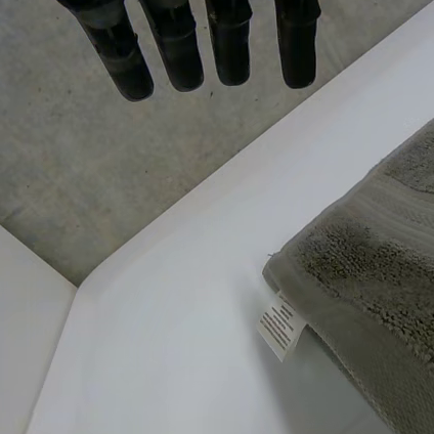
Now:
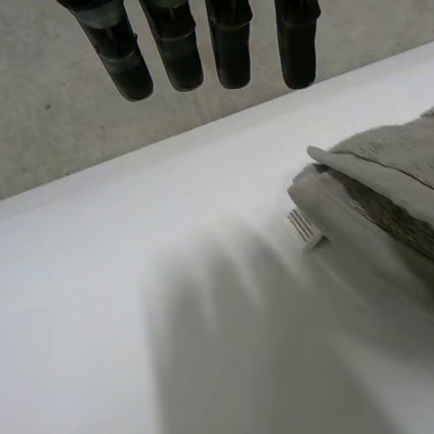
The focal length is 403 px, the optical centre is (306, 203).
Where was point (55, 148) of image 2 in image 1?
[225, 130]
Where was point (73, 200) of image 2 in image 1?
[276, 161]
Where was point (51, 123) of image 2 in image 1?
[217, 108]
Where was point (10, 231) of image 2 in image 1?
[244, 197]
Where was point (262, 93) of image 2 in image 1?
[383, 27]
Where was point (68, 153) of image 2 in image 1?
[235, 131]
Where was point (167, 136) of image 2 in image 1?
[310, 93]
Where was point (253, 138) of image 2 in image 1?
[415, 62]
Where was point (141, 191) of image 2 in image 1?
[343, 133]
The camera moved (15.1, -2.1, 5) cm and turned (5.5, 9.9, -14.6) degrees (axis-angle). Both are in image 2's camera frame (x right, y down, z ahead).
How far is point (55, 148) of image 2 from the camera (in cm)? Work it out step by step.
In image 1: (225, 130)
Lens distortion: small
With the camera's turn undone = (225, 130) rotated by (-5.5, -9.9, 14.6) degrees = (169, 139)
Parallax in x = 169 - 55 = 114 px
Pixels from centre = 169 - 306 = -137 px
Depth = (focal length · move right - pixels from centre · move ahead) / parallax = (403 · 15.1 - (-137) · 5) / 114 = (6085.3 - (-685)) / 114 = 6770.3 / 114 = 59.4 cm
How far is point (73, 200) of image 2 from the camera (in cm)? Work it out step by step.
In image 1: (276, 161)
Lens distortion: small
With the camera's turn undone = (276, 161) rotated by (-5.5, -9.9, 14.6) degrees = (212, 184)
Parallax in x = 212 - 73 = 139 px
Pixels from centre = 212 - 306 = -94 px
Depth = (focal length · move right - pixels from centre · move ahead) / parallax = (403 · 15.1 - (-94) · 5) / 139 = (6085.3 - (-470)) / 139 = 6555.3 / 139 = 47.2 cm
